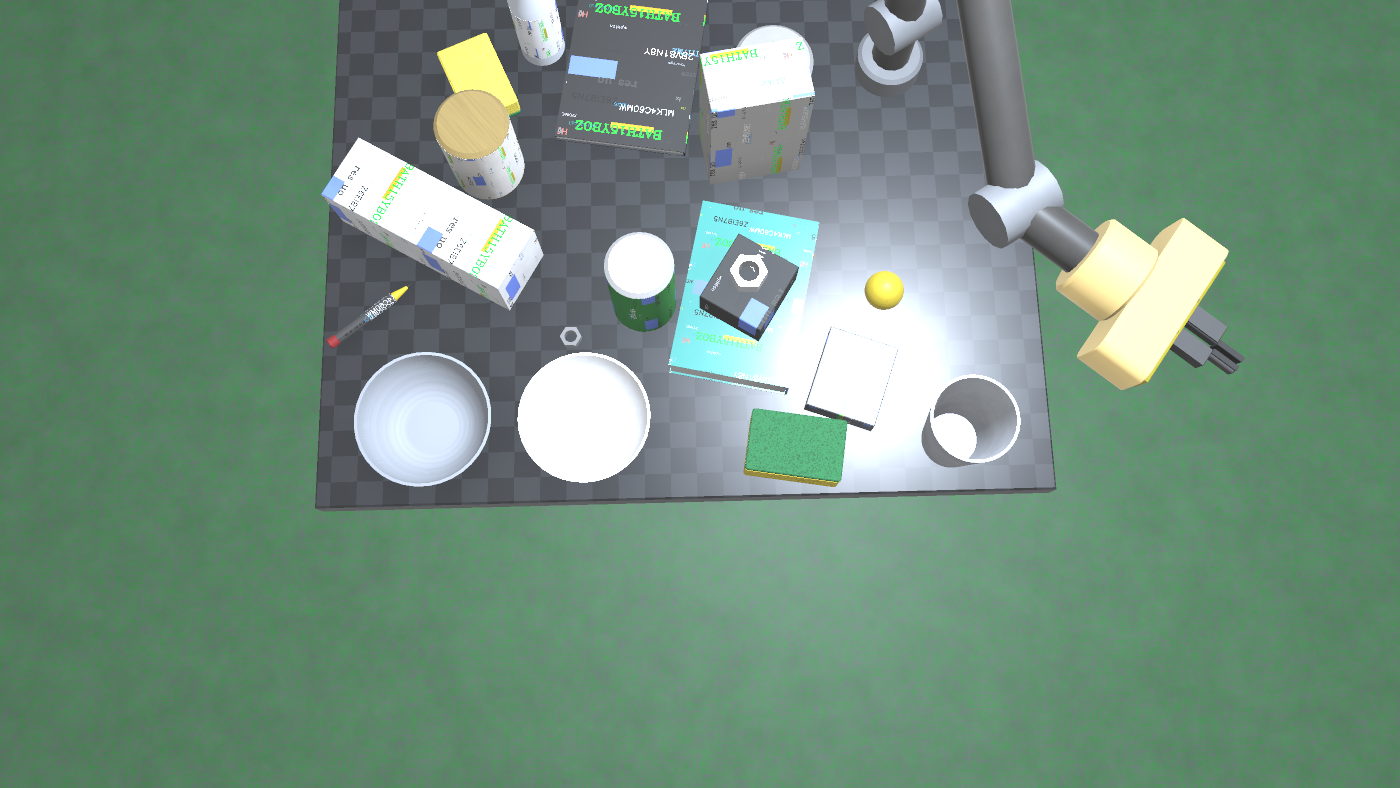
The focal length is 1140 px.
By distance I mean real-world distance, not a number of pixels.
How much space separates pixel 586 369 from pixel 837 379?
25.3cm

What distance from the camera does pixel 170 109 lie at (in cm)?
198.4

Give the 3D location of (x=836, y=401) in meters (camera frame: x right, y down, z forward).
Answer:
(0.136, 0.007, 1.132)

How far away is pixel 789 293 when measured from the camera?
115.0cm

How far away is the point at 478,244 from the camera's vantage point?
1117 millimetres

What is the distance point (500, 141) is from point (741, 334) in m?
0.302

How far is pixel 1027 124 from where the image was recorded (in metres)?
0.925

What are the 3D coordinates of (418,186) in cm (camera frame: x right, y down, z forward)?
(-28.0, -20.6, 113.0)

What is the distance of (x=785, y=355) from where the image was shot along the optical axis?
1.136m

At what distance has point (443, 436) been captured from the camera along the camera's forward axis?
114.6cm

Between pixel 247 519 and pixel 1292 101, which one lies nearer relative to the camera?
pixel 247 519

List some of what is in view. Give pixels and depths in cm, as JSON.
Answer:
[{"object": "can", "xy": [641, 281], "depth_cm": 105.9}]

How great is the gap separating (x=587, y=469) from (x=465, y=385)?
0.491 feet

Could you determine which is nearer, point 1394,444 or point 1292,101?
point 1394,444

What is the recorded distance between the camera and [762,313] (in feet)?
3.620

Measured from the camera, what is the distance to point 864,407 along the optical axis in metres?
1.131

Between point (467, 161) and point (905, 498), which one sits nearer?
point (467, 161)

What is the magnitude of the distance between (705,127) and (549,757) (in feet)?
3.461
